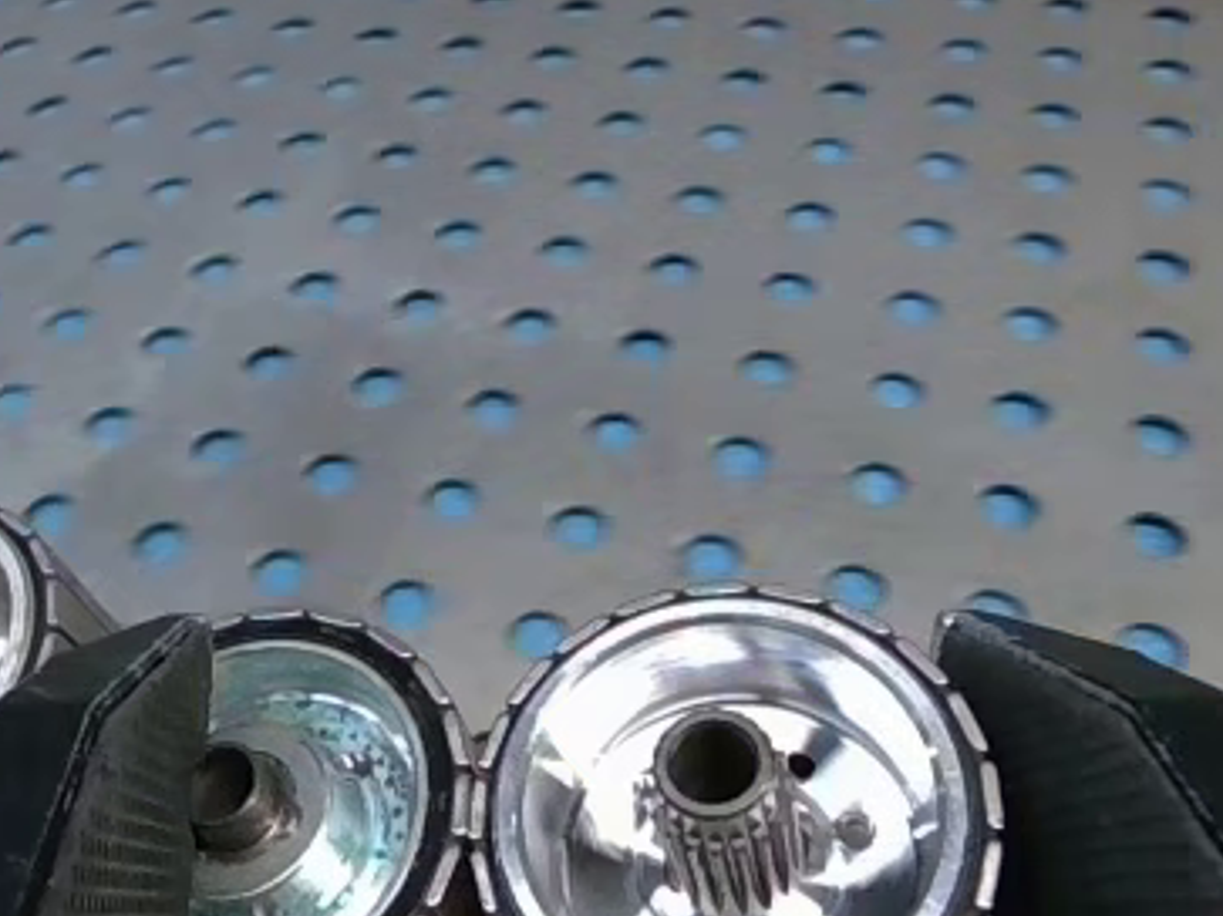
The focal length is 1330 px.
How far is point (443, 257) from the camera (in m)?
0.18
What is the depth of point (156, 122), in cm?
21.0
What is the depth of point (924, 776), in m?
0.09
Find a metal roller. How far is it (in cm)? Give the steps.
Position in the image: (739, 820)
Edges: (478, 816), (989, 906)
Size in pixels = √((989 − 478)² + (906 − 816)²) = 519 px
Real size ≈ 3.7 cm
Distance = focal length × real size ÷ size in pixels = 1330 × 3.7 ÷ 519 = 9.5 cm
